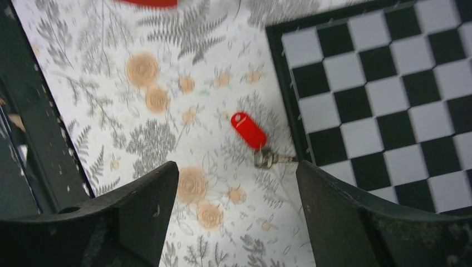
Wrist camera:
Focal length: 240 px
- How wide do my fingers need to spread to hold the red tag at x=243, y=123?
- 2.2 cm
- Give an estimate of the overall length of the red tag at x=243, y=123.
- 4.9 cm
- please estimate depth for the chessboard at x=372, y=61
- 24.8 cm
